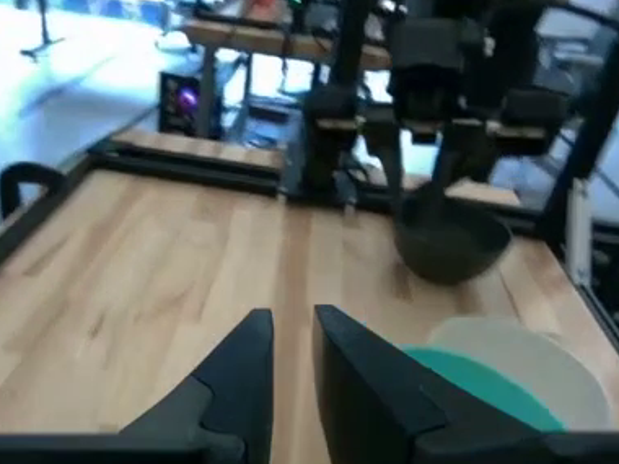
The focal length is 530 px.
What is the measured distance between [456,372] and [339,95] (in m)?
0.228

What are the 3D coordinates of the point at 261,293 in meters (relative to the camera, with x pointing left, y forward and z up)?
(0.060, 0.630, -0.074)

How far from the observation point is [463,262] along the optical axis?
66.6cm

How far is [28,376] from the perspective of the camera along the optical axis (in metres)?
0.454

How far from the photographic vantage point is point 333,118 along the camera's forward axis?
0.441m

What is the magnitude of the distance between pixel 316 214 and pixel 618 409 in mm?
446

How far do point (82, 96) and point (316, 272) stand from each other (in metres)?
3.421

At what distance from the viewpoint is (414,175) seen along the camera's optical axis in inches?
38.24

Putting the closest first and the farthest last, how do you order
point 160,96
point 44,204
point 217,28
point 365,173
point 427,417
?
point 427,417 → point 44,204 → point 365,173 → point 217,28 → point 160,96

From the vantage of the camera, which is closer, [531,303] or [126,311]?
[126,311]

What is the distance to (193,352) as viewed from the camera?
52.4 centimetres

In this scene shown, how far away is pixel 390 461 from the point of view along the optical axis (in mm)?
67

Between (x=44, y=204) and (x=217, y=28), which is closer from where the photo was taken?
(x=44, y=204)

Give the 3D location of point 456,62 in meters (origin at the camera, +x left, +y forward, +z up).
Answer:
(-0.097, 0.370, 0.114)

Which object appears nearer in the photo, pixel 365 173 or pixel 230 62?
pixel 365 173

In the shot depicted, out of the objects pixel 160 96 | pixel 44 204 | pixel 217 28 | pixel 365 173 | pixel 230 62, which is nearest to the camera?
pixel 44 204

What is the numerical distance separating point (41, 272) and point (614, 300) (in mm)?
864

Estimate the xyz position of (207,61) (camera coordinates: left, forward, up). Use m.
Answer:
(0.415, 2.098, 0.690)

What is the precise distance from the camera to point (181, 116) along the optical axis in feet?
8.627

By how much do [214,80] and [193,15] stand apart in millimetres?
285

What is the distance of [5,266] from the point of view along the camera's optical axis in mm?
581

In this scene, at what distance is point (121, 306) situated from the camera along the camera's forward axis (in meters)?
0.560

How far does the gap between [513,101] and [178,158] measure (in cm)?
60.9
